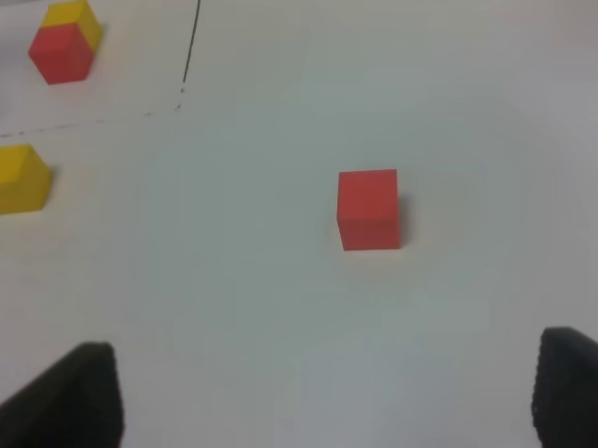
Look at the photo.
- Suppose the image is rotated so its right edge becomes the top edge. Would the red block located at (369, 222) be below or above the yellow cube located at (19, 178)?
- Above.
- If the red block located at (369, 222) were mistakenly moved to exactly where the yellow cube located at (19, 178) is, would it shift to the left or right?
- Left.
